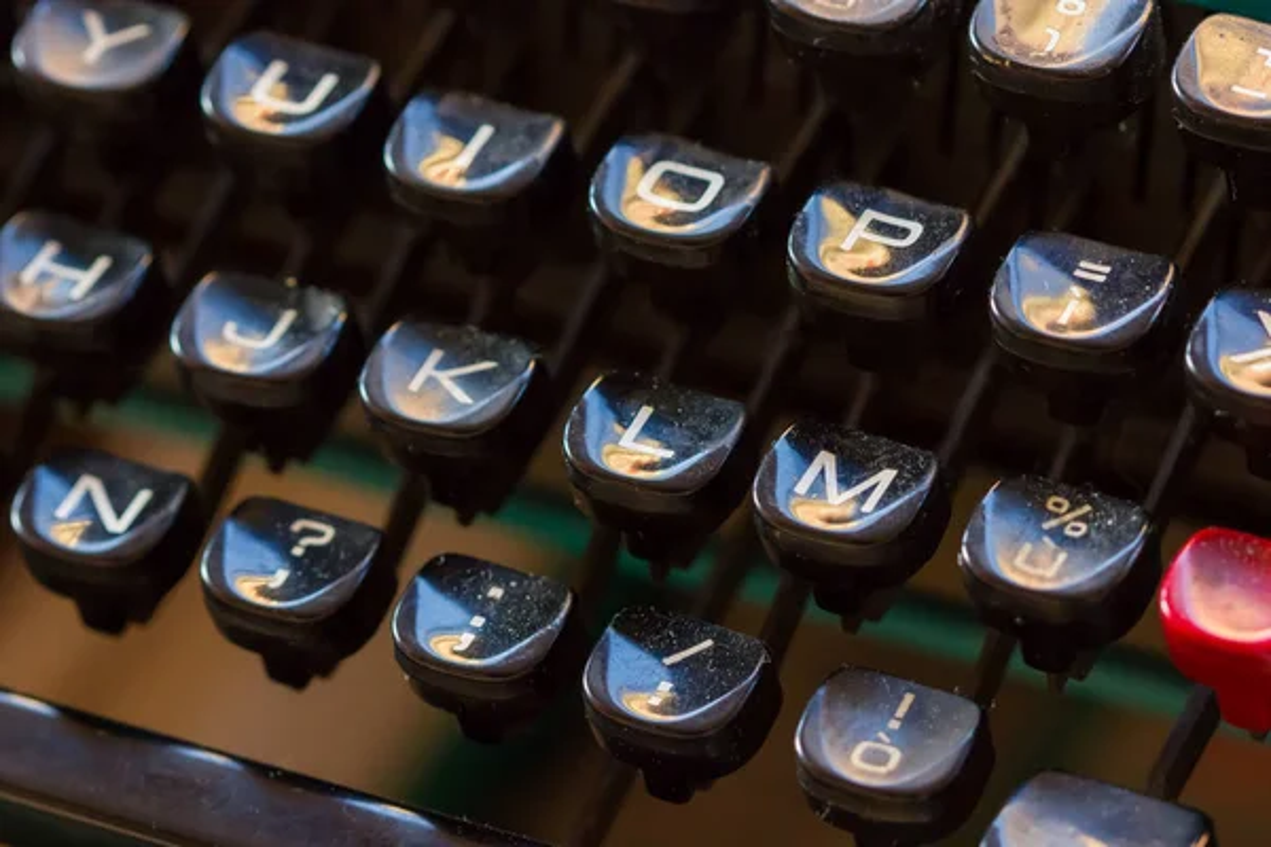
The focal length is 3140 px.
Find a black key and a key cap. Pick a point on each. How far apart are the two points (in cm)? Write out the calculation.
Black key: pixel (1060, 568), depth ≈ 25.0 cm
Key cap: pixel (848, 513), depth ≈ 25.6 cm
Gap across the image ≈ 1.7 cm
Depth gap = 25.6 - 25.0 = 0.6 cm
Total distance = sqrt(gap across the image^2 + depth gap^2) = sqrt(1.7^2 + 0.6^2) = 1.8 cm
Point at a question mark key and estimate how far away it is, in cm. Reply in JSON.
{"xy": [295, 585], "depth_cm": 27.1}
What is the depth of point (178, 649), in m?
0.308
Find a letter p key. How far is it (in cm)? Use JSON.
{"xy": [882, 233], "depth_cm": 26.6}
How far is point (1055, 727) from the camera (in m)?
0.297
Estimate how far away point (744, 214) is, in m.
0.270
